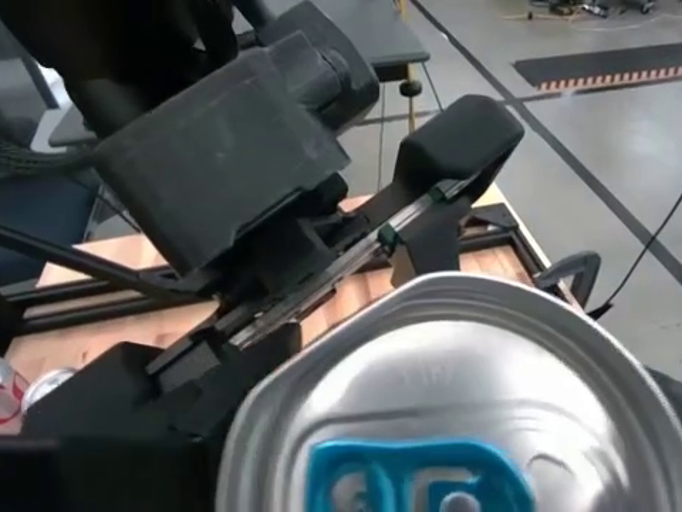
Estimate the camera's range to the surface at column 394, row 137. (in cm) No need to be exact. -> roughly 244 cm
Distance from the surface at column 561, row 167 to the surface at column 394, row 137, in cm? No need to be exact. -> roughly 91 cm
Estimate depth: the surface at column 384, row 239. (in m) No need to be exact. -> roughly 0.16 m
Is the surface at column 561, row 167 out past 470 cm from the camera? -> nope
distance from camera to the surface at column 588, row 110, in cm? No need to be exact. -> roughly 280 cm
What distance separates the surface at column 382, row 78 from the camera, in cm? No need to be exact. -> roughly 101 cm
